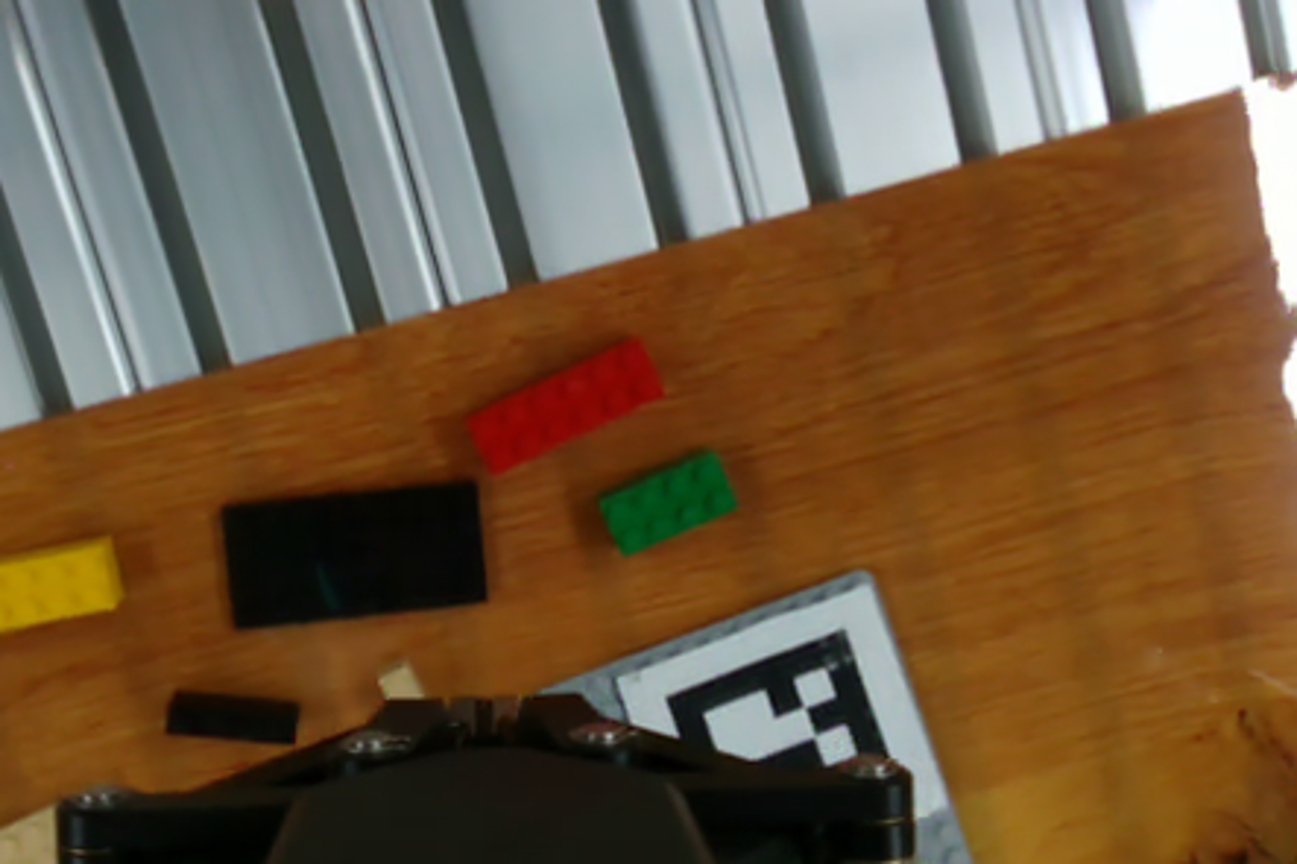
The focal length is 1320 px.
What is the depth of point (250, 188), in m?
0.325
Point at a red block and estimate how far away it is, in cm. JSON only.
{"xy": [604, 388], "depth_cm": 32.4}
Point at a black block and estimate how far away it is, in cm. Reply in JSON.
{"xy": [370, 552], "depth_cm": 33.0}
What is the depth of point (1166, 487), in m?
0.350
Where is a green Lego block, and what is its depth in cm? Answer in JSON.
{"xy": [680, 496], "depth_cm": 33.0}
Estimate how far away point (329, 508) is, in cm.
32.9
